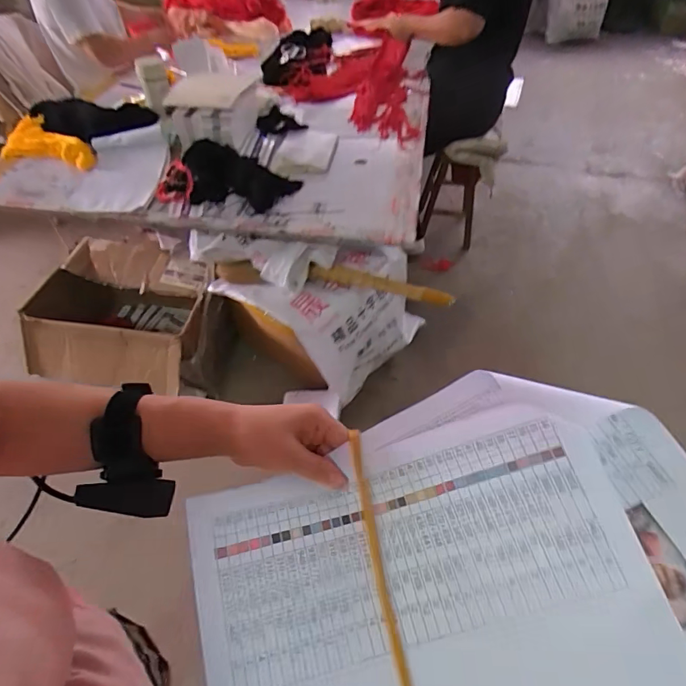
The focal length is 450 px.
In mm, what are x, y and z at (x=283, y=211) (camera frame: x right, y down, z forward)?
(-154, -337, 1146)

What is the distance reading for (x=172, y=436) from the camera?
0.346 metres

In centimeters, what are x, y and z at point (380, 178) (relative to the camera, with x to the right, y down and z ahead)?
(10.7, -47.5, 129.1)

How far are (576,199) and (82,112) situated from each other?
2075mm

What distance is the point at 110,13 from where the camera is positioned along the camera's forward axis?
1.625m

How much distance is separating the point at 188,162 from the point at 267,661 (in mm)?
1204

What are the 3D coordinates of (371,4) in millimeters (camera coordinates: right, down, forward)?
(144, -1694, 2238)

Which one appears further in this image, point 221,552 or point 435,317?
point 435,317

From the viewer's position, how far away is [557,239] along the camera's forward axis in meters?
2.017

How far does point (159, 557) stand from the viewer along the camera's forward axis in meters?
1.055

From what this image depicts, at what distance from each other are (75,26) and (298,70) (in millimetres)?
811

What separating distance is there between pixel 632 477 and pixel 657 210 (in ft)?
7.185

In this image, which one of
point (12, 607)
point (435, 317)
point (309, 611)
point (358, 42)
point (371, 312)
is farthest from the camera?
point (358, 42)

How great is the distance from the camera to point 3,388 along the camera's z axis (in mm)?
340

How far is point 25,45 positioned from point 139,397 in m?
2.171

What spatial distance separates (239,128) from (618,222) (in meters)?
1.679

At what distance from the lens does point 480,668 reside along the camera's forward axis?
0.289 meters

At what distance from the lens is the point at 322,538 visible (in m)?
0.333

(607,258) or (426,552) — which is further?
(607,258)

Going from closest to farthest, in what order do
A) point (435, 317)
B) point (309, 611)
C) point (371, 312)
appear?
point (309, 611), point (371, 312), point (435, 317)

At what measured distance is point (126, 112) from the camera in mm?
1366

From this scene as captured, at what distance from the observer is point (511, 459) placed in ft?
1.016
